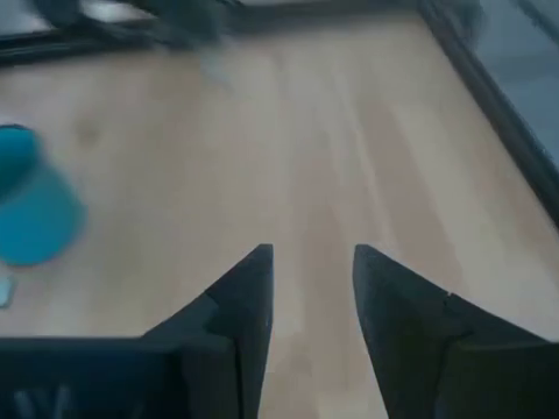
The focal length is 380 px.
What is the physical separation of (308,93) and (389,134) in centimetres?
12.2

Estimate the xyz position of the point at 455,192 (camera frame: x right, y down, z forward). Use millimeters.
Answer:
(171, -16, 368)

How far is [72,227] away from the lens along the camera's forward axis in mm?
376

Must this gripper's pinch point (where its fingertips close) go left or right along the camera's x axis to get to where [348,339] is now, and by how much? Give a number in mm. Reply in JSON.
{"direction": "right", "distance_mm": 45}

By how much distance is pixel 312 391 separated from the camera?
0.273 meters

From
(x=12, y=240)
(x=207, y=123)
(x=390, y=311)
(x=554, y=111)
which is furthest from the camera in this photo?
(x=554, y=111)

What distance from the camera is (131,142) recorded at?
45.8 centimetres

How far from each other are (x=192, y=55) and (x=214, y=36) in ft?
0.183

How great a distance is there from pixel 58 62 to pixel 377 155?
1.724 feet

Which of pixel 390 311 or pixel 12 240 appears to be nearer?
pixel 390 311

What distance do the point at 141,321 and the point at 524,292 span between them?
31.4 centimetres

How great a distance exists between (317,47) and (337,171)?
24.5 centimetres

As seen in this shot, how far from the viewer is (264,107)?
0.475 m

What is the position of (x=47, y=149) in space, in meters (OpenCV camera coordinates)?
(-0.292, -0.075, 0.467)

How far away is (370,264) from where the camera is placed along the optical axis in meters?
0.093

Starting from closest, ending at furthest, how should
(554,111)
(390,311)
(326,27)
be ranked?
(390,311) < (326,27) < (554,111)

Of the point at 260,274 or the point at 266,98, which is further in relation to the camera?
the point at 266,98

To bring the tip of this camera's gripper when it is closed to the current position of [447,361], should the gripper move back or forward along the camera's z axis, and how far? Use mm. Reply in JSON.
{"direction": "back", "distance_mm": 49}

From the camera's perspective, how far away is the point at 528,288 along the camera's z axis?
0.305 meters

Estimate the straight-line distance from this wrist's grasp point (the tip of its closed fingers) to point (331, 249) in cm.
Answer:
23.8

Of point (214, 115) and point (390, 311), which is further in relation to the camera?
point (214, 115)

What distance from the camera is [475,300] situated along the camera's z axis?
0.302m

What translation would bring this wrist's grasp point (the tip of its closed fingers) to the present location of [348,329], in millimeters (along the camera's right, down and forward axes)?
(46, 77, 189)

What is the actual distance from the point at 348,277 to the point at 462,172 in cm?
16.7

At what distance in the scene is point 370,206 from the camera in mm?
368

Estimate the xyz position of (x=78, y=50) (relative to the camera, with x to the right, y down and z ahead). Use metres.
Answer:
(-0.318, -0.252, 0.589)

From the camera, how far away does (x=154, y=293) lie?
0.332 m
